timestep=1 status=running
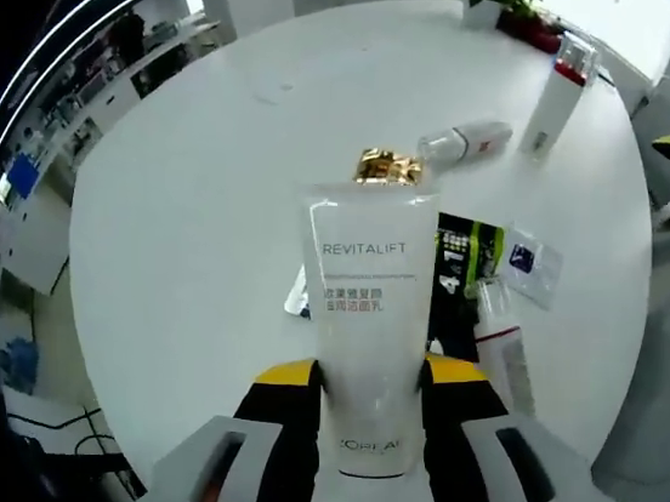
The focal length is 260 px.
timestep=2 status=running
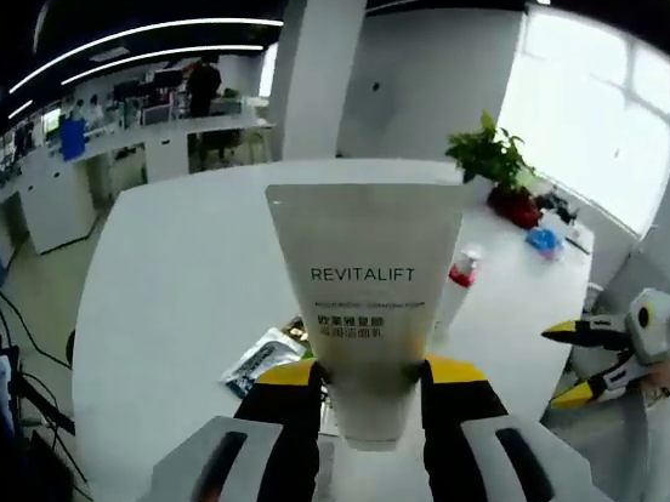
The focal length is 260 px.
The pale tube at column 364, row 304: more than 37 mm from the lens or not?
yep
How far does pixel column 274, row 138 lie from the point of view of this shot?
2640 mm.
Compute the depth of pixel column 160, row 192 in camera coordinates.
715 mm or so.
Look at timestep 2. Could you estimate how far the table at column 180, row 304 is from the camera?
Its depth is about 372 mm.
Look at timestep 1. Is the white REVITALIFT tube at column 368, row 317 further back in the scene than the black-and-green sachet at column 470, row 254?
nope
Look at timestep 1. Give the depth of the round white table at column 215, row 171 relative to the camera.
Depth: 275 mm.
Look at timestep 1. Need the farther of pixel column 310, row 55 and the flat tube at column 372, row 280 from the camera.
I'd go with pixel column 310, row 55.
